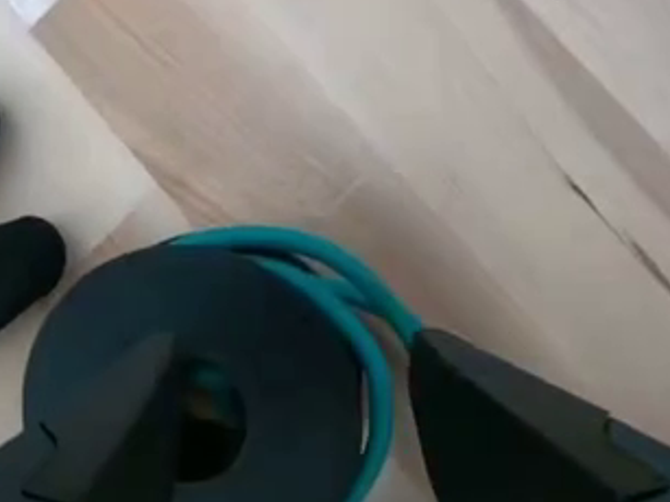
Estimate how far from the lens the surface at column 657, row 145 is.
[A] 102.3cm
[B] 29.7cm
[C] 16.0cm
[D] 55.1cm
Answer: C
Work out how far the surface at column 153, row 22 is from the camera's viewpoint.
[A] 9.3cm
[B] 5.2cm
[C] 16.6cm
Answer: C
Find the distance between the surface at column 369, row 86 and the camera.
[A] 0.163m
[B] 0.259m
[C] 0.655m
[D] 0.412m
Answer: A
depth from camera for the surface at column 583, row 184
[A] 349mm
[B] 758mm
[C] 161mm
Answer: C
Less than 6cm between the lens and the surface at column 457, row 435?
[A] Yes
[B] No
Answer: B
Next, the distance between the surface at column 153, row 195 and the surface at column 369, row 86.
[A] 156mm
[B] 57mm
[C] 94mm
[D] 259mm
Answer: B
